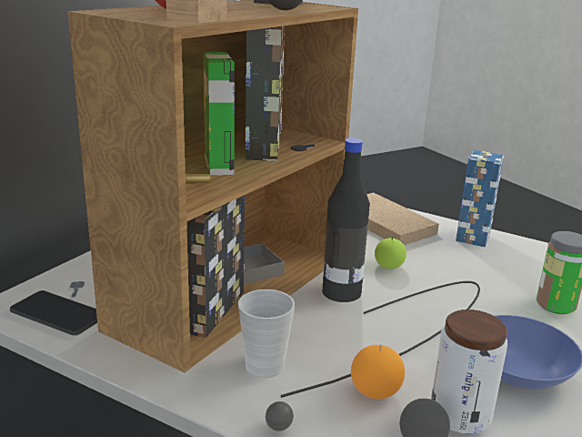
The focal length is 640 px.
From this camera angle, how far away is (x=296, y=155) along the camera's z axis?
1.148 meters

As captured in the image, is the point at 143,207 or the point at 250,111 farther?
the point at 250,111

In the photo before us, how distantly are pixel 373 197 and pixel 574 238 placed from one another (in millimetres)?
566

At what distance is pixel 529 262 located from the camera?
1.370 meters

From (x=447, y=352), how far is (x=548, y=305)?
428 millimetres

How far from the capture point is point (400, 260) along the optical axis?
1292 mm

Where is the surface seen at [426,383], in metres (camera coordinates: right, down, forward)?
(0.208, 0.254, 0.977)

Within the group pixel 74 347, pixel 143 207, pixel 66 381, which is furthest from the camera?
pixel 66 381

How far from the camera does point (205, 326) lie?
1.038m

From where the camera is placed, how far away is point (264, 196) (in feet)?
4.569

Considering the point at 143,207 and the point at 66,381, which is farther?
the point at 66,381

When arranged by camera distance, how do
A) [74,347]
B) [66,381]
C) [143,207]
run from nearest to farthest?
1. [143,207]
2. [74,347]
3. [66,381]

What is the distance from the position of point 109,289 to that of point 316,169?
478 mm

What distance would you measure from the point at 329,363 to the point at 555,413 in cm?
34.4

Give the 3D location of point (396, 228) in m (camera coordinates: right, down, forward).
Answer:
(0.239, 0.024, 1.437)

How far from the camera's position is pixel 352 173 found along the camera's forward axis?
3.652 ft

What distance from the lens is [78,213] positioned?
1.409 meters

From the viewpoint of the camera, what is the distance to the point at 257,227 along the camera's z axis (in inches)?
55.25

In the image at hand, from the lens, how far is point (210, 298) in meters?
1.037

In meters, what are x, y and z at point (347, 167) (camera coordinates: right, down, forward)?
(0.099, -0.089, 1.112)

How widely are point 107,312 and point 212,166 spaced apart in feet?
0.951

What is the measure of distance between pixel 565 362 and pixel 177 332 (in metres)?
0.608
